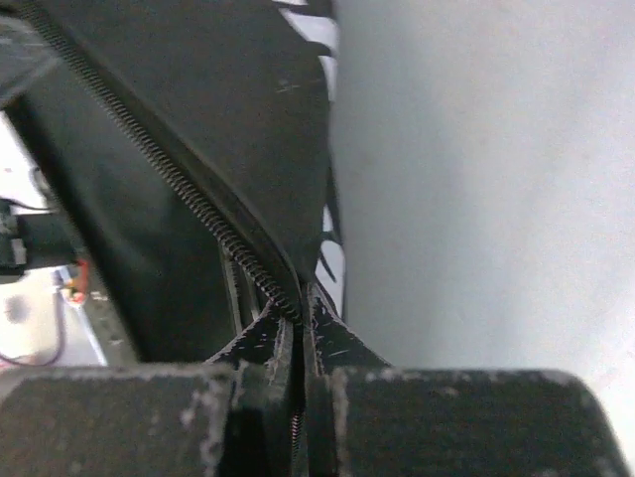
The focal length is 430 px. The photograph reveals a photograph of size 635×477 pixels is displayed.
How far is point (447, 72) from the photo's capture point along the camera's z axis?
0.768ft

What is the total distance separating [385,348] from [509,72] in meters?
0.171

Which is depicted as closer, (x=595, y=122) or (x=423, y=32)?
(x=595, y=122)

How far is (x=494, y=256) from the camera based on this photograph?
227mm

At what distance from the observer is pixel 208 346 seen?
31.4 cm

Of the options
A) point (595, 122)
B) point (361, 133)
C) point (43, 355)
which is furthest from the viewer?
point (43, 355)

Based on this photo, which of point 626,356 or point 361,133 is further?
point 361,133

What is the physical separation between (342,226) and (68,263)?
0.365 m

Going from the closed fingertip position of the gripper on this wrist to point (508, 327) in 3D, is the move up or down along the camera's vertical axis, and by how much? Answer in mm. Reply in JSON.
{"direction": "down", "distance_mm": 28}

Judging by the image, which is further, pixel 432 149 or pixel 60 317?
pixel 60 317

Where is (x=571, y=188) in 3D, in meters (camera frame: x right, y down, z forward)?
(0.119, -0.024, 0.204)

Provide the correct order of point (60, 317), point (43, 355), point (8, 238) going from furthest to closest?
point (43, 355), point (60, 317), point (8, 238)

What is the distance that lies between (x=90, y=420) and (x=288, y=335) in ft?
0.215

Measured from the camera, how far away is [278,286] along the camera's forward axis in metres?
0.101

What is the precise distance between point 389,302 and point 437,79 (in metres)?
0.133

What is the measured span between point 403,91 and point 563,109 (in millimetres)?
84

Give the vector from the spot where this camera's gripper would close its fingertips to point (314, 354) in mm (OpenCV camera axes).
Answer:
(6, 5, -65)

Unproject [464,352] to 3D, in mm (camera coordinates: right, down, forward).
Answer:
(82, 64, 241)

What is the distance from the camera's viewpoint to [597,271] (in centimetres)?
20.1

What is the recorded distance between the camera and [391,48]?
0.828 ft

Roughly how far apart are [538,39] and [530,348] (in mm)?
152

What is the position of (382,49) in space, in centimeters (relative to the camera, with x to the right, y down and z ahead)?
(3.8, -11.3, 25.6)

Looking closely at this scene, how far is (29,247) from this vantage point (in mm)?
435

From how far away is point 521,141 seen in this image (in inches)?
8.48

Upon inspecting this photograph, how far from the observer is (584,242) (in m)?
0.203

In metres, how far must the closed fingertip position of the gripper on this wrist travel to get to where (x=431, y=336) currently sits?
0.132

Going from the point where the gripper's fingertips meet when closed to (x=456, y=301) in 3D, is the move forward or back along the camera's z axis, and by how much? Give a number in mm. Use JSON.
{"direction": "forward", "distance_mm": 92}
